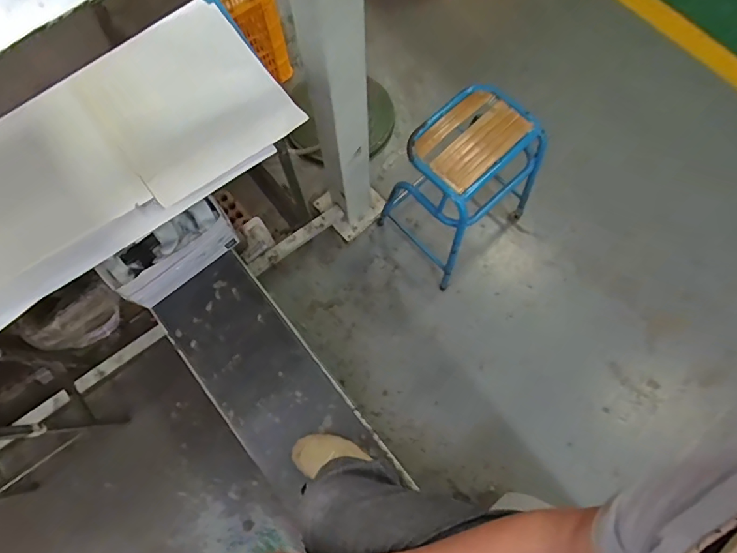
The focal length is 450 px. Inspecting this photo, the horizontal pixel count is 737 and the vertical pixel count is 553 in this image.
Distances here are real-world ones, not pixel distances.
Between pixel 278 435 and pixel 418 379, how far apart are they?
47.3cm

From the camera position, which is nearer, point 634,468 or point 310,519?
point 310,519

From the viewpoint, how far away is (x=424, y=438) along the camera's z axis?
4.349ft

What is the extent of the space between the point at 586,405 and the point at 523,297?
0.362 metres

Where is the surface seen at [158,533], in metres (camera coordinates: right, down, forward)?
(-0.589, 0.723, 1.276)

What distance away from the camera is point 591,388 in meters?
1.359

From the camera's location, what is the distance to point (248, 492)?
4.266ft

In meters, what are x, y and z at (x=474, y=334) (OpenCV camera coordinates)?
(0.334, 0.182, 1.432)

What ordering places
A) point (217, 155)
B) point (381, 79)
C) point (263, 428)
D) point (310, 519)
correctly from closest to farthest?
point (310, 519), point (217, 155), point (263, 428), point (381, 79)

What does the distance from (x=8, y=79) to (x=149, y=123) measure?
73.9 cm

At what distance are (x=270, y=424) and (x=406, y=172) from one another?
2.818 ft

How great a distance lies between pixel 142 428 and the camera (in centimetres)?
134.0

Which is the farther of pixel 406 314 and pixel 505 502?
pixel 406 314

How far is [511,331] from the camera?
1427 millimetres

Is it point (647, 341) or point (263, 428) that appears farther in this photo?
point (647, 341)

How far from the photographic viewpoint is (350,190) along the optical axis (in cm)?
133.8

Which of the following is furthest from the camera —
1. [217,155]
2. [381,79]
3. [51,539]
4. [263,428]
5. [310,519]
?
[381,79]

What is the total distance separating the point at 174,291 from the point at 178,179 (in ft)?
1.296

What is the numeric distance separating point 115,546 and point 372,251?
1.130m

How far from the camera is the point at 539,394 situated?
1374mm

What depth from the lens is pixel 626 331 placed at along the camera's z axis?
1.395m

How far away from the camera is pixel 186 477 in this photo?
51.86 inches

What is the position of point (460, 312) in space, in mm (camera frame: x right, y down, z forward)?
(289, 114, 1435)
